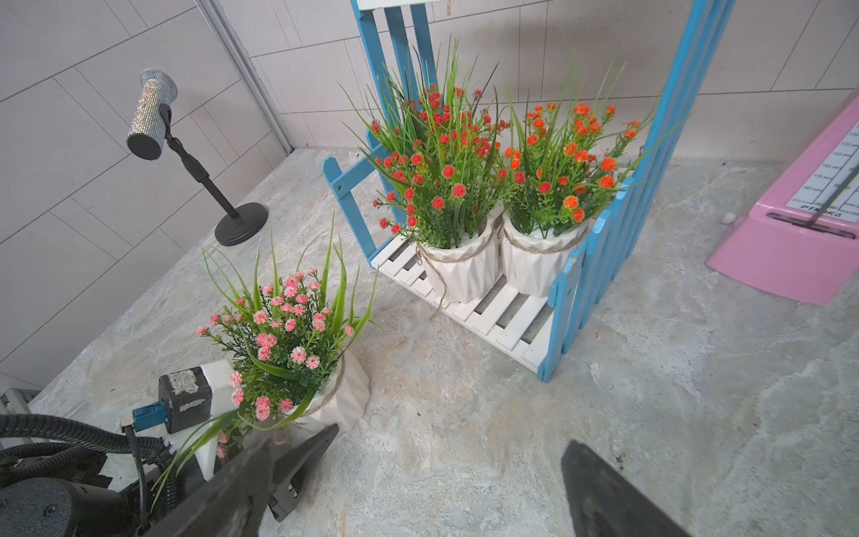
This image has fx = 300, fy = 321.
Input: How far away along the pointing direction is the white ribbed pot at (338, 403) from the gripper fingertips?
Output: 16.5 centimetres
Input: sideways offset the white ribbed pot at (338, 403) vs gripper
Output: Left 8.5 centimetres
